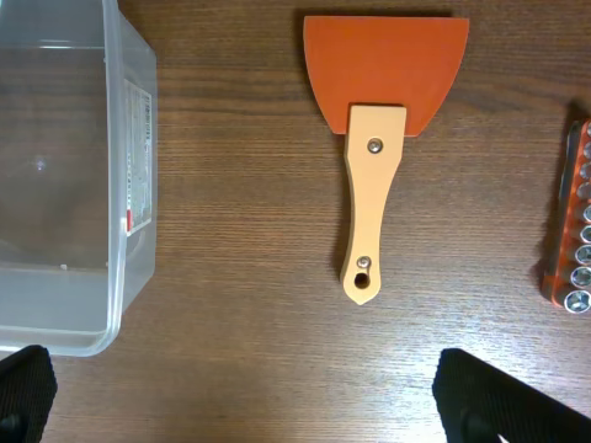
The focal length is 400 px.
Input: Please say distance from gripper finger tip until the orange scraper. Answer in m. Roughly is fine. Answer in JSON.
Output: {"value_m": 0.22}
